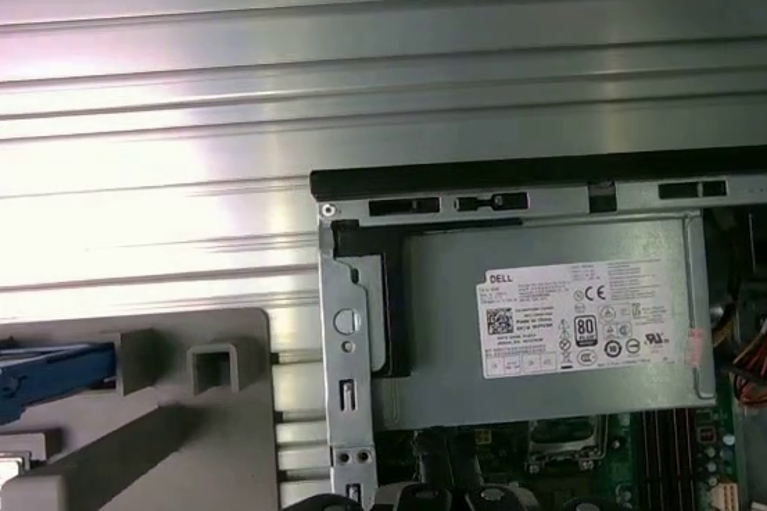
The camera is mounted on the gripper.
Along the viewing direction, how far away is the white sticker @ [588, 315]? 21.7 centimetres
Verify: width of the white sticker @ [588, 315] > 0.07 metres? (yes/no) no
